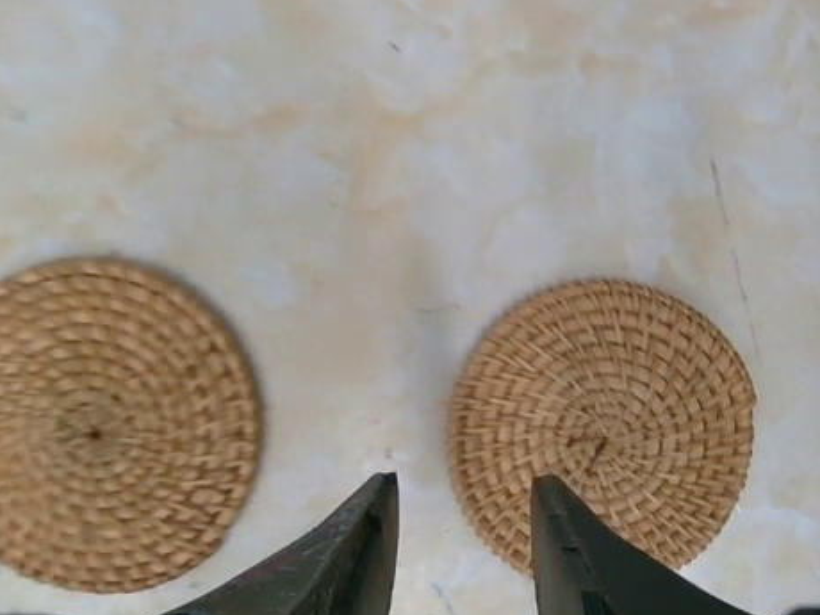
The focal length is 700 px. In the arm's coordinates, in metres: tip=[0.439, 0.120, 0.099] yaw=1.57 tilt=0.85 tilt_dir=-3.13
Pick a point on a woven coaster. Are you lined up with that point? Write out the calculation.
Woven coaster: pixel (91, 412)
Where the gripper would land, going straight down: (468, 445)
Error right in the image ≈ -0.120 m
Error up in the image ≈ 0.009 m
Image right, in the arm's axes = (cos(yaw), sin(yaw)) = (cos(1.57), sin(1.57)) = (0.001, 1.000)
Image up, in the arm's axes = (-sin(yaw), cos(yaw)) = (-1.000, 0.001)
Move = error right · image right + error up · image up = -0.120 · (0.001, 1.000) + 0.009 · (-1.000, 0.001) = (-0.009, -0.120) m
Goal = tip + move = (0.439, 0.120) + (-0.009, -0.120) = (0.430, 0.000) m
Distance to move = √((-0.009)² + (-0.120)²) = 0.120 m
Lined up (within 0.02 m)? 0.120 ≥ 0.02, so no
